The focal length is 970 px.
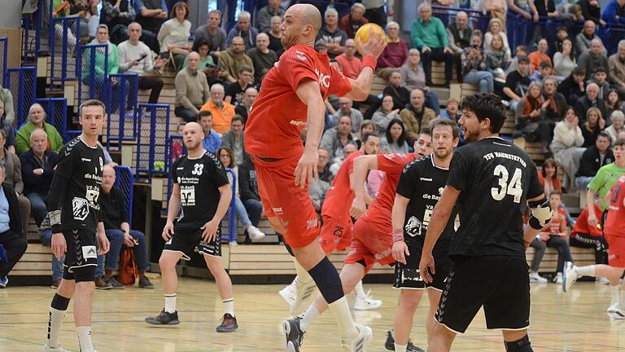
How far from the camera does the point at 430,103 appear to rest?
1866cm

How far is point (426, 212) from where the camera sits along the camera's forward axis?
7719 millimetres

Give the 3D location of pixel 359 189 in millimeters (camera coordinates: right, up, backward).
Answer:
(400, -115, -8336)

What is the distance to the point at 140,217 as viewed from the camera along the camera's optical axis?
612 inches

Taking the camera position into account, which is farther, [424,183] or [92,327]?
[92,327]

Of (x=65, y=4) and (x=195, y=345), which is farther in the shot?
(x=65, y=4)

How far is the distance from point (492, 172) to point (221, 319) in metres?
4.72

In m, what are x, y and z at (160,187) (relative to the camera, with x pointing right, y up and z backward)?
(-2.26, -0.16, -14.48)

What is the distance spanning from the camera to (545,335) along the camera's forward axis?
392 inches

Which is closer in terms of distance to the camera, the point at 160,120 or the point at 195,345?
the point at 195,345

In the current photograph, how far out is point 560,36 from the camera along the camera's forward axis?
22.3 metres

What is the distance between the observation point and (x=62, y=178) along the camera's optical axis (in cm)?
712

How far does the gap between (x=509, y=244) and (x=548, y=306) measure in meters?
7.49

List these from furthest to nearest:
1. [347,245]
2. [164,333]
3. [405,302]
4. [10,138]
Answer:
[10,138]
[347,245]
[164,333]
[405,302]

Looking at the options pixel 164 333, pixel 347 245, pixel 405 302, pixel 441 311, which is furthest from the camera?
pixel 347 245

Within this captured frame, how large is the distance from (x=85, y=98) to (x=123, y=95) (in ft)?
2.26

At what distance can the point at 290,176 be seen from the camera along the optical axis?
6500 mm

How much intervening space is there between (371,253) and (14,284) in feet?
20.4

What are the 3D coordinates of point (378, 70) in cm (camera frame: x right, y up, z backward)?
(134, 213, -1969)

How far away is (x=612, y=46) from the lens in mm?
23875

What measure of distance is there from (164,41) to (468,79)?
6.53 meters

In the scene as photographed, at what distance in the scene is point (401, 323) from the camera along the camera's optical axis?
7465mm

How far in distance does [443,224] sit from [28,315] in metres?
5.57
